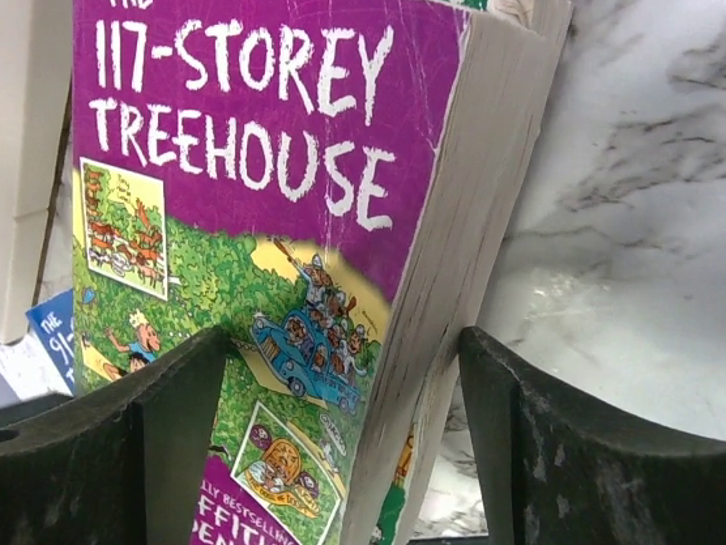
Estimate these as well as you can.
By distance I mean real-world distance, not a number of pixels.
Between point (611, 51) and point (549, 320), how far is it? about 81 mm
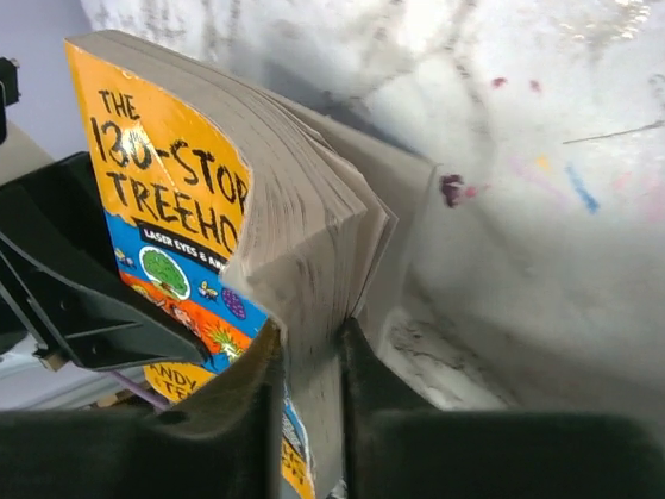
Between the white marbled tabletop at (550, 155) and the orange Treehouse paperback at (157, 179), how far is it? about 129 mm
